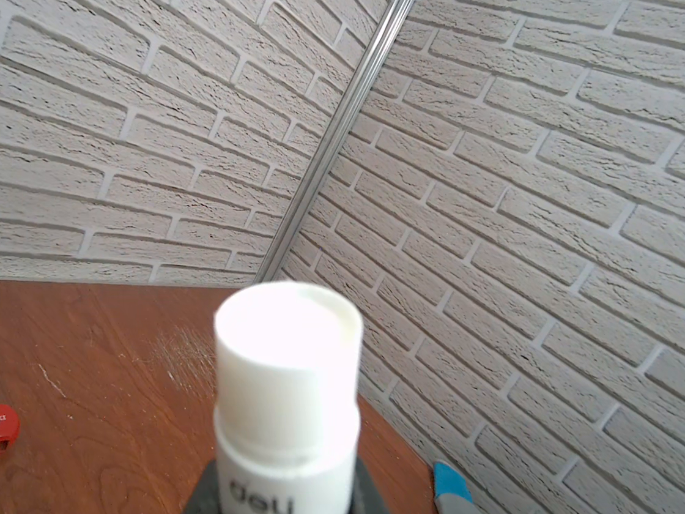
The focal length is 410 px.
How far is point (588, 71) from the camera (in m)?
0.618
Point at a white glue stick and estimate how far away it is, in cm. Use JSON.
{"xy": [285, 325], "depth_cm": 6.5}
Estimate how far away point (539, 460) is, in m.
0.621
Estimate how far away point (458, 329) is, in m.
0.708
